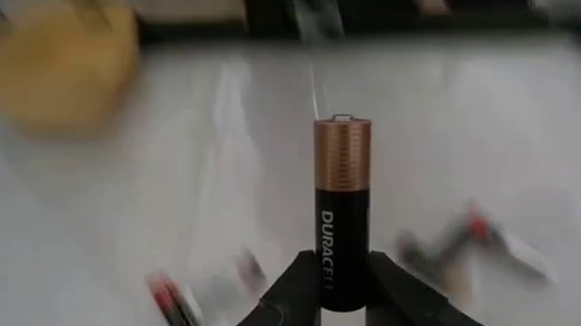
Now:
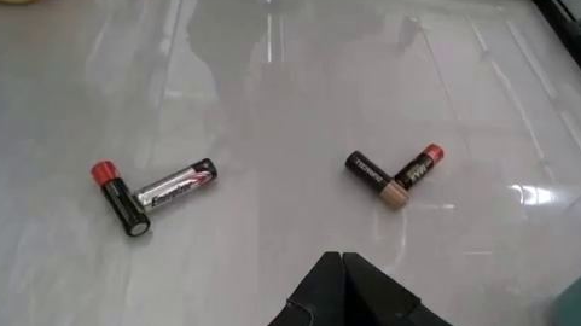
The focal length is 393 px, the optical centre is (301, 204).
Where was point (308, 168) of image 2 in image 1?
hidden
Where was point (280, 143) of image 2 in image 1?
hidden
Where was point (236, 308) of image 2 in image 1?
out of view
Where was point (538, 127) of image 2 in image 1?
out of view
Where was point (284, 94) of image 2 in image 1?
hidden
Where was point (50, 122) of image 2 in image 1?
[113, 239]
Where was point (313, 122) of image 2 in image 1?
hidden
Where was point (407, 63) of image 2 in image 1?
[450, 128]
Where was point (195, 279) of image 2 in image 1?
out of view
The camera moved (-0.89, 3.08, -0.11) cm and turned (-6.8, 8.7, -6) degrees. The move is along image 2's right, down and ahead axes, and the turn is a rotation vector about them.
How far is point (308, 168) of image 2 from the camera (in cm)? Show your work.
In image 1: hidden, so can't triangulate
Depth by eye: about 27.0 cm
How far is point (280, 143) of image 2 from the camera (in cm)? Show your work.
In image 1: hidden, so can't triangulate
Depth by eye: about 28.0 cm
